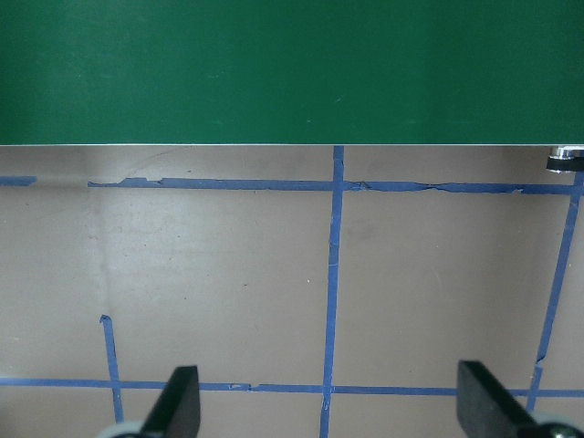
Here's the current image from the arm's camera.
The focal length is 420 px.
Question: Find the distance between the spot at pixel (x=488, y=65) and the camera.
Answer: 32.1 cm

Question: What's the range from the camera to the spot at pixel (x=234, y=346)?
Answer: 47.3 cm

Question: From the camera's point of view, is the spot at pixel (x=202, y=235) more than 100 cm away?
Answer: no

Question: Which is farther from the spot the photo was taken from, the spot at pixel (x=111, y=271) or the spot at pixel (x=514, y=37)?
Answer: the spot at pixel (x=111, y=271)

